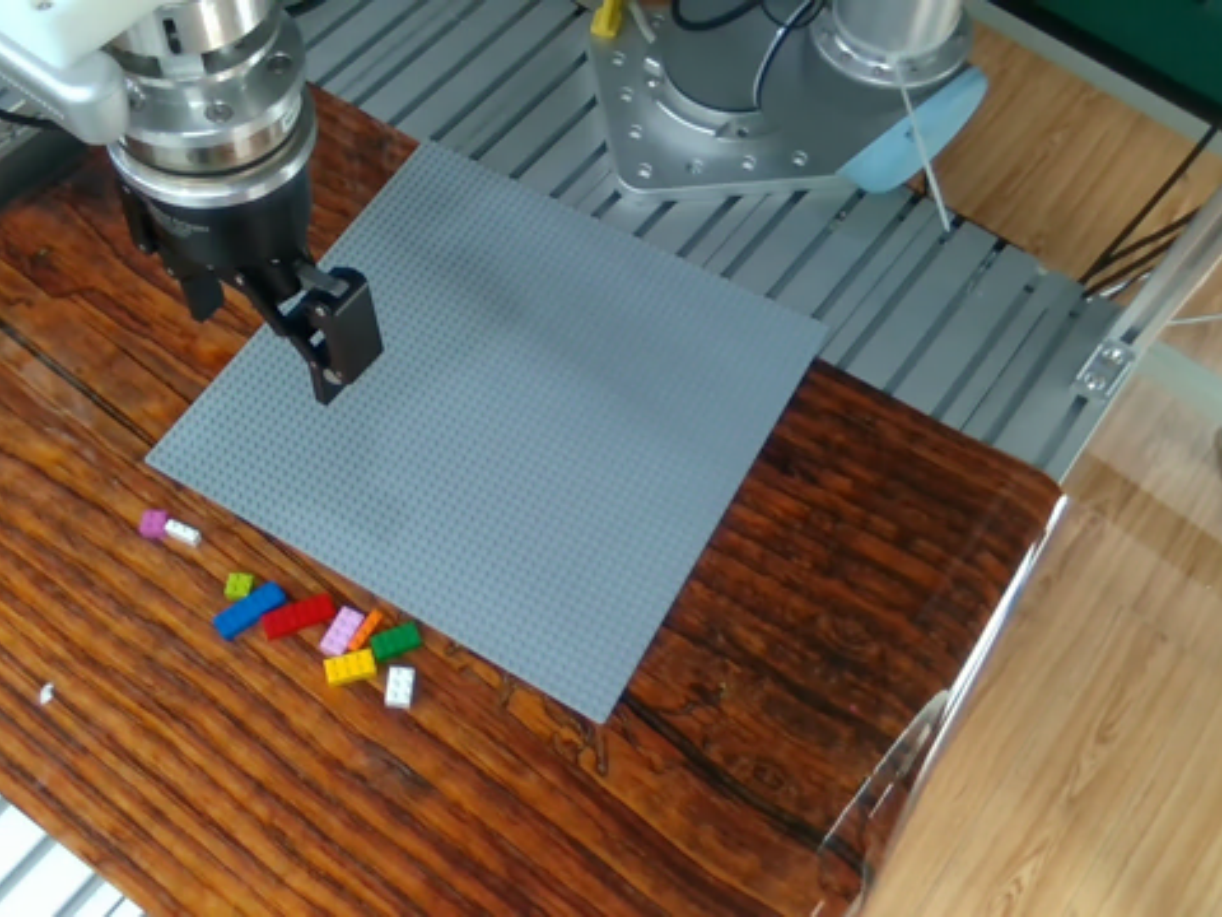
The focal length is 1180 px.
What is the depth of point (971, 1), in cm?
78.1
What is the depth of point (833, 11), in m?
0.829
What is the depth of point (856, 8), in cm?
80.1
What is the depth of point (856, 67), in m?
0.831
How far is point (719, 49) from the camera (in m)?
0.936
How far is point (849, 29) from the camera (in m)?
0.819
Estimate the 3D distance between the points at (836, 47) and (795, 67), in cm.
5.7
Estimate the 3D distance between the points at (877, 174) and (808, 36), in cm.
11.5
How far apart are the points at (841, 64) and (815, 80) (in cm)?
3.5
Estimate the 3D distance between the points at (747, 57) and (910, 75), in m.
0.141
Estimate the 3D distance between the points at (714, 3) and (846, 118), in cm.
14.2
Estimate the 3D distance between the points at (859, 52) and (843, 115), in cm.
5.4
